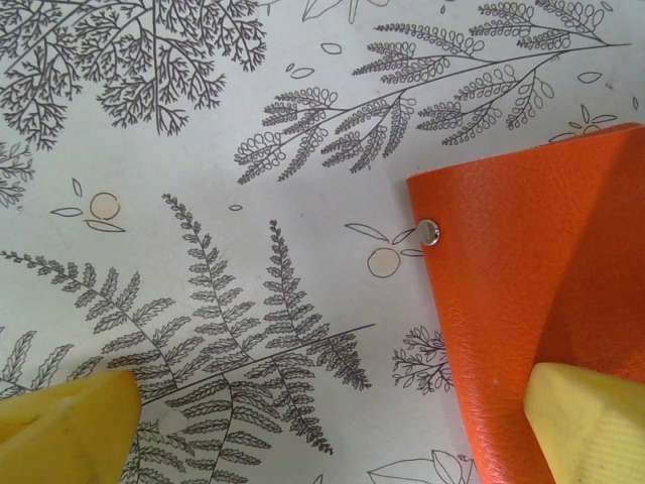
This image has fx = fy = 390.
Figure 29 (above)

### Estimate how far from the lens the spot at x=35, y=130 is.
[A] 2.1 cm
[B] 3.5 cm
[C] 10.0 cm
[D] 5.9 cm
[C]

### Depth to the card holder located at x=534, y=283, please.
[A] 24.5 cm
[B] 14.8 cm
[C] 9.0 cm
[C]

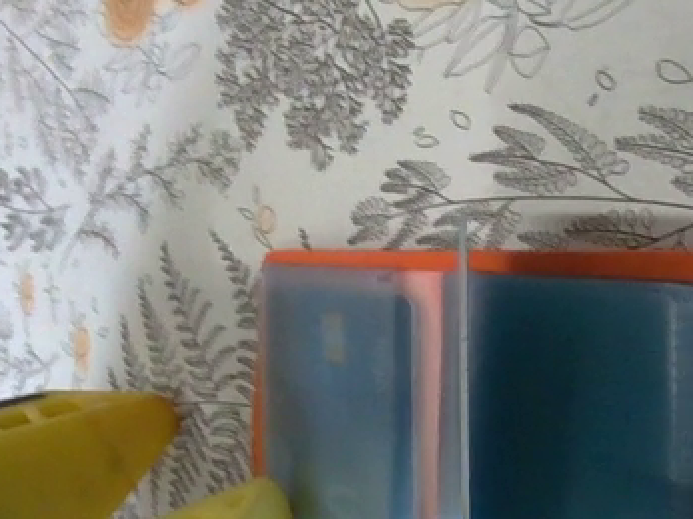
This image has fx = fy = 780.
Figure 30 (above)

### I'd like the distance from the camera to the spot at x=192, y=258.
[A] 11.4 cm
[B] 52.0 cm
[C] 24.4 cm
[C]

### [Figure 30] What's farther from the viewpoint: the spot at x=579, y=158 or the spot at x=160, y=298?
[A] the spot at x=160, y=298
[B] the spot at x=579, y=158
[A]

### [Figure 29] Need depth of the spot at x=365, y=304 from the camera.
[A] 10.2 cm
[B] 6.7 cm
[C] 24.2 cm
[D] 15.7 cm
[A]

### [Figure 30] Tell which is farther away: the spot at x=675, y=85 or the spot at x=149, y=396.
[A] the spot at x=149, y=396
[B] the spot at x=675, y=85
[A]

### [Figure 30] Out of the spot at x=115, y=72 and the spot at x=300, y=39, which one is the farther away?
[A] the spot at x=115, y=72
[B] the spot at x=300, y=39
[A]

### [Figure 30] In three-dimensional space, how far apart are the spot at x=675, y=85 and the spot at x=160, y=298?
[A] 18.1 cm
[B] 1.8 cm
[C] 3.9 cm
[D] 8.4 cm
[A]

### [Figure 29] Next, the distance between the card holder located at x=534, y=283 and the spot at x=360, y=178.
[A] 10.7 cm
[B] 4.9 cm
[B]

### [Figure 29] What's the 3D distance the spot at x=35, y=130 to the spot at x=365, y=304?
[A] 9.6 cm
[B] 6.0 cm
[A]

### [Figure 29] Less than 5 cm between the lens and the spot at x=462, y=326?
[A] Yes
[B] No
[B]

